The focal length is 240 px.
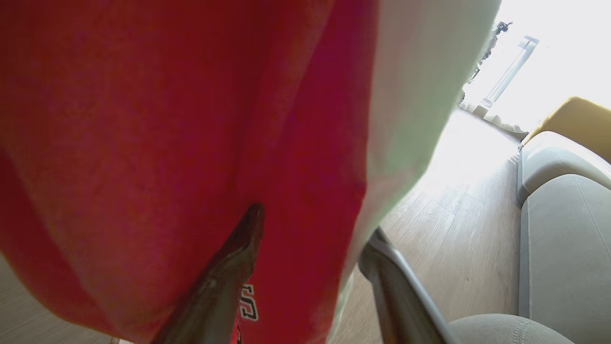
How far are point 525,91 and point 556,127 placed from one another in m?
1.085

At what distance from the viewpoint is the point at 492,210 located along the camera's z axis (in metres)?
1.270

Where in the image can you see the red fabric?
(167, 119)

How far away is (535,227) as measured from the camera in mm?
1008

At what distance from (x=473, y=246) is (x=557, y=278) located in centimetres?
31.7

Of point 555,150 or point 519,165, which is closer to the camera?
point 555,150

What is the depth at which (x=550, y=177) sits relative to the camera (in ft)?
4.253

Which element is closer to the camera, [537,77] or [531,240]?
[531,240]

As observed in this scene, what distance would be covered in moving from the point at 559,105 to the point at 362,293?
268.4cm

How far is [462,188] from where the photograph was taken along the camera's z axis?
53.78 inches

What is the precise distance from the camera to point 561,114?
199.3cm

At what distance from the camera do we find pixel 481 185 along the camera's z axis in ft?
4.864

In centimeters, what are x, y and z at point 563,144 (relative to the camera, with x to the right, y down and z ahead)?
(177.6, -18.9, 156.6)

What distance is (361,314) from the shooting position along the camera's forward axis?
2.041 ft

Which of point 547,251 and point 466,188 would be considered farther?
point 466,188

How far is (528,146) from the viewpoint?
201.2cm

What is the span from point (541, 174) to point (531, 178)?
0.204 ft

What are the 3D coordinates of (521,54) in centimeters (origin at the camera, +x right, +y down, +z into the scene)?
(259.1, -139.4, 274.3)
